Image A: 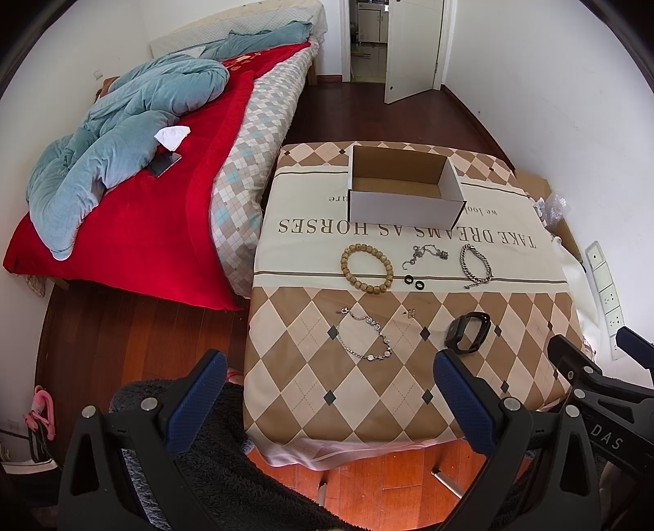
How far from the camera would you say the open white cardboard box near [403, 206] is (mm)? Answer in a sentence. Looking through the camera, the open white cardboard box near [403, 206] is about 352 millimeters away.
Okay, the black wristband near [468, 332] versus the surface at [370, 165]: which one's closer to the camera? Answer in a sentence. When the black wristband near [468, 332] and the surface at [370, 165] are compared by distance to the camera, the closer is the black wristband near [468, 332].
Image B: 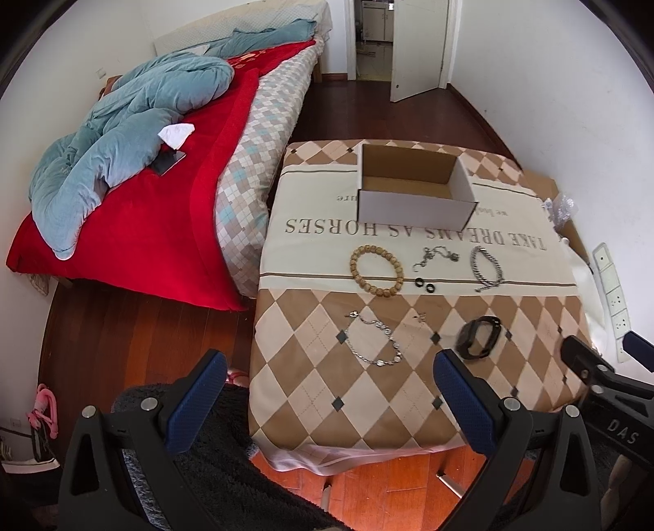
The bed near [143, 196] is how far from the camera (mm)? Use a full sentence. The camera's distance to the bed near [143, 196] comes out to 393 millimeters.
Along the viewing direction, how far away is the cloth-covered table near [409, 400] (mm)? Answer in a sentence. The cloth-covered table near [409, 400] appears at a camera distance of 263 millimeters.
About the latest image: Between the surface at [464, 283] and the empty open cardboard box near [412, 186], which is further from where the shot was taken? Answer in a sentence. Looking at the empty open cardboard box near [412, 186] and the surface at [464, 283], the one further back is the empty open cardboard box near [412, 186].
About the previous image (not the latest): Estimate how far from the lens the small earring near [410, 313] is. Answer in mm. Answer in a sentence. Measured from the camera, the small earring near [410, 313] is 319 millimeters away.
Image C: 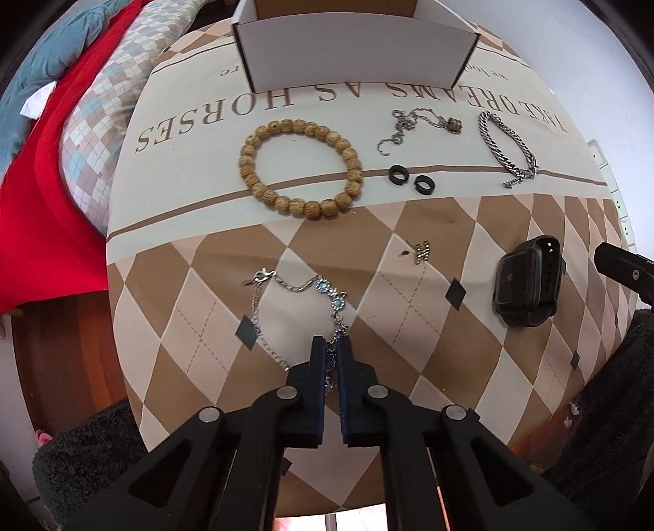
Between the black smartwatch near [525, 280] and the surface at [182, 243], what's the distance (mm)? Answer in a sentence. The surface at [182, 243] lies at a distance from the black smartwatch near [525, 280] of about 205 millimeters.
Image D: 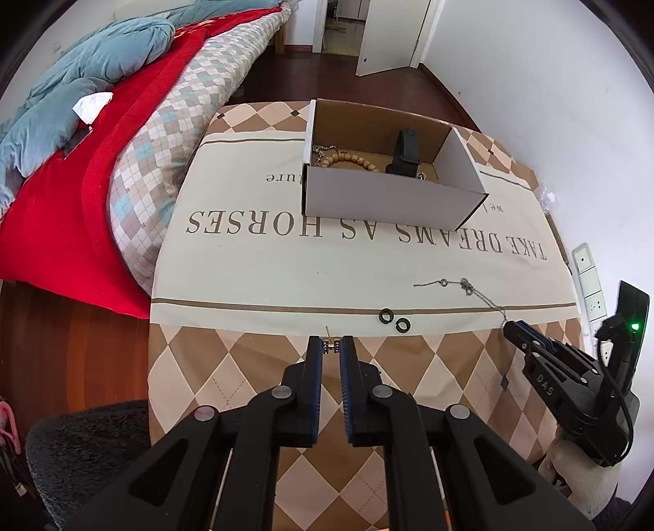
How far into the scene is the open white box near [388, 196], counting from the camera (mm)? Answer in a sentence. The open white box near [388, 196] lies at roughly 220 millimeters from the camera.
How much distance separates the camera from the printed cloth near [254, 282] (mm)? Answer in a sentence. Seen from the camera, the printed cloth near [254, 282] lies at a depth of 218 millimeters.
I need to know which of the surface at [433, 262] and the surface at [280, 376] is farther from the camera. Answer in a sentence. Given the surface at [433, 262] and the surface at [280, 376], the farther one from the lens is the surface at [433, 262].
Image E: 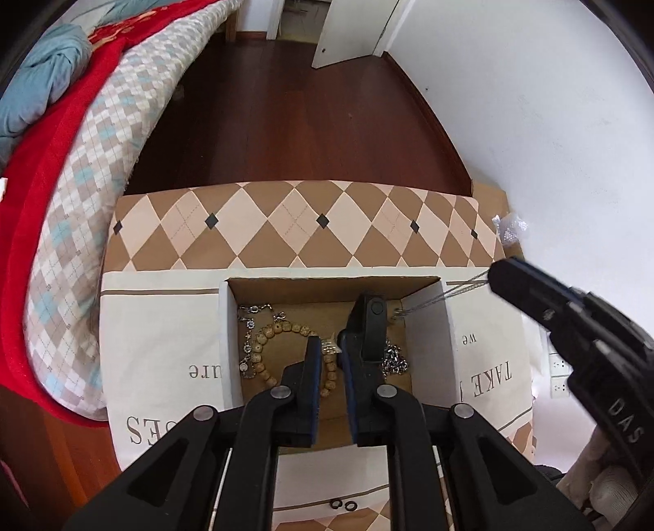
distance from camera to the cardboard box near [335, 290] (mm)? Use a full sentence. The camera's distance to the cardboard box near [335, 290] comes out to 209 millimeters.
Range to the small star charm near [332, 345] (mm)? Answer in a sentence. Relative to the camera, the small star charm near [332, 345] sits at a depth of 231 millimeters.
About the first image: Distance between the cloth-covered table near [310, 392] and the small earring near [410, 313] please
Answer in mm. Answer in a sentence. The distance separating the cloth-covered table near [310, 392] and the small earring near [410, 313] is roughly 164 millimeters.
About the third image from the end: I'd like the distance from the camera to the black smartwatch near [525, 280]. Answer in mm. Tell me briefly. The depth of the black smartwatch near [525, 280] is 110 millimeters.
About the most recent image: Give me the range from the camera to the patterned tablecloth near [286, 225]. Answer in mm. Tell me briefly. The patterned tablecloth near [286, 225] sits 261 millimeters from the camera.
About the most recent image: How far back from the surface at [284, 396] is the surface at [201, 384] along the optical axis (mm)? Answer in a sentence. Subtracting the depth of the surface at [284, 396] from that of the surface at [201, 384] gives 112 millimeters.
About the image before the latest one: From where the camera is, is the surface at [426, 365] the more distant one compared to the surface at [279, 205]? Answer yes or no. no
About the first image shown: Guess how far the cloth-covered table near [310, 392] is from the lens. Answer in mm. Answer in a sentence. The camera is separated from the cloth-covered table near [310, 392] by 282 millimeters.
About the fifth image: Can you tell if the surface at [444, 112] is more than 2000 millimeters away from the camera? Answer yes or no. no
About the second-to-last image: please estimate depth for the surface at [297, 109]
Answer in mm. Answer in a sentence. By my estimate, the surface at [297, 109] is 332 millimeters from the camera.
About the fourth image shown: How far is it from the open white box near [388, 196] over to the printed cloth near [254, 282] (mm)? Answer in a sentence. The distance from the open white box near [388, 196] to the printed cloth near [254, 282] is 146 millimeters.
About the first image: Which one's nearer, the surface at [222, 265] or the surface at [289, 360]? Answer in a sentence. Of the surface at [289, 360] and the surface at [222, 265], the one nearer the lens is the surface at [289, 360].
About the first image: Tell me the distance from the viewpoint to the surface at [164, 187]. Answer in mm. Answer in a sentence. The range from the camera to the surface at [164, 187] is 399 millimeters.
